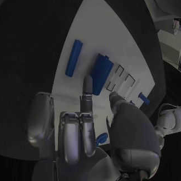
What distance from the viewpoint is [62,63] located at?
130 millimetres

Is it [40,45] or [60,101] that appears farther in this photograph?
[60,101]

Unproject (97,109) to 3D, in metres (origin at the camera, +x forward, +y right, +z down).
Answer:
(0.215, 0.020, 0.044)

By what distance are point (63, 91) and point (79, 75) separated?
1.73 inches

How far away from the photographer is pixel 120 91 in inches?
7.53

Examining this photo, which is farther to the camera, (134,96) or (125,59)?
(134,96)

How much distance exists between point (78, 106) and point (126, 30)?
0.180 m

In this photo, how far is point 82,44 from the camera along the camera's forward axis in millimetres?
116

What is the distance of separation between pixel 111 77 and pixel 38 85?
0.532 ft

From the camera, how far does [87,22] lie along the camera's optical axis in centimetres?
11.2

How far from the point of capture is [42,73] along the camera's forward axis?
12.7 centimetres

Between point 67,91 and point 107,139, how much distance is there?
328mm

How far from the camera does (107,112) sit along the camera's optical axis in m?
0.240

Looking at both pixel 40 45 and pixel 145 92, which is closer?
pixel 40 45

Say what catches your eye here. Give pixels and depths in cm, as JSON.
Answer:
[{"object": "thicker cylinder", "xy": [102, 71], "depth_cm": 12.9}]

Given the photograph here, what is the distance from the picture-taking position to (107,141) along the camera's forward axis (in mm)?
380

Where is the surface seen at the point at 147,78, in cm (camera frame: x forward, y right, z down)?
(23.9, 21.7, -4.4)

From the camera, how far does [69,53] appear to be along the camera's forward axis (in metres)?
0.127
